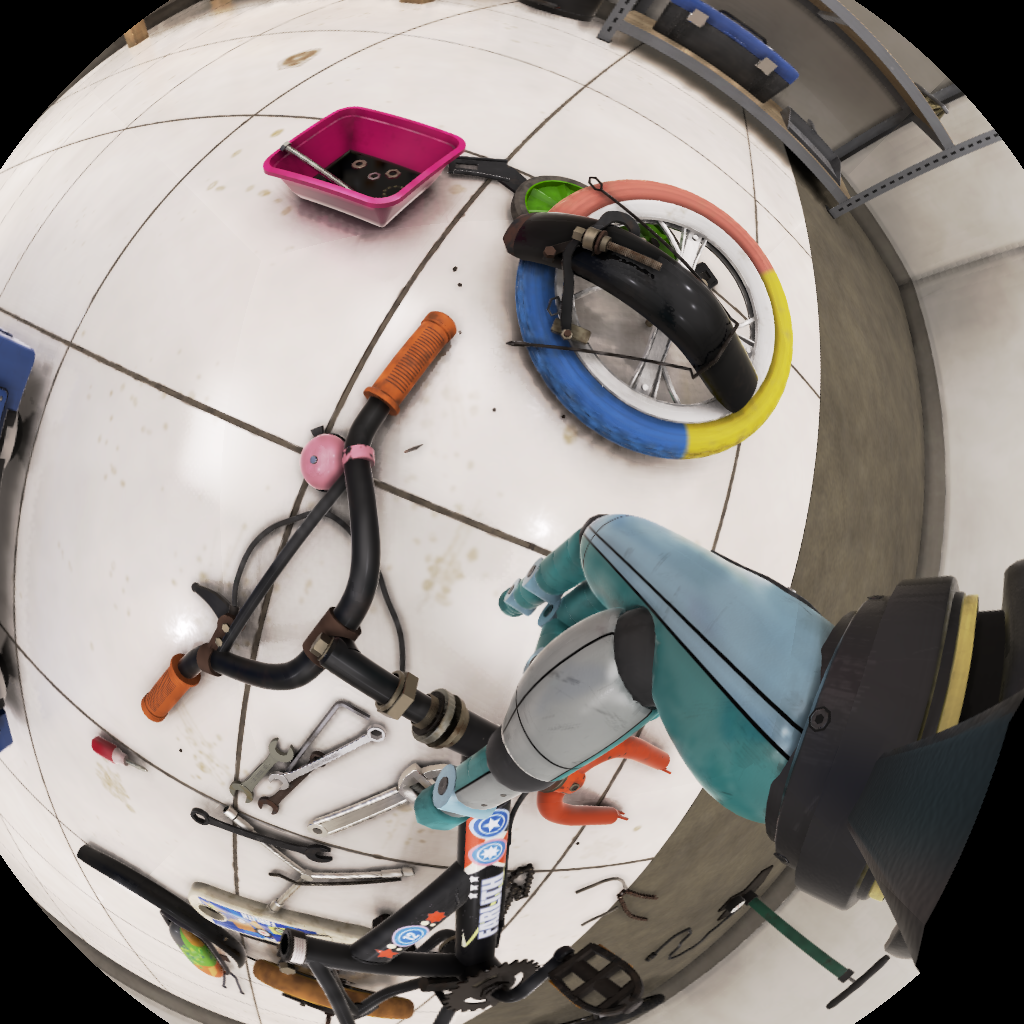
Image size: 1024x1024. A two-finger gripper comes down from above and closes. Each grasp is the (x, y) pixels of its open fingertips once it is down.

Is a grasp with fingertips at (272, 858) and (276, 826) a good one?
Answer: Yes

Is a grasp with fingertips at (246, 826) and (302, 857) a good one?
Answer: No

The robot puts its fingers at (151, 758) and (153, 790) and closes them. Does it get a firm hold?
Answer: No

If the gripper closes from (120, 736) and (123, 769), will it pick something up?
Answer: Yes

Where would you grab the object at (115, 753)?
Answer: [[107, 730], [118, 765]]

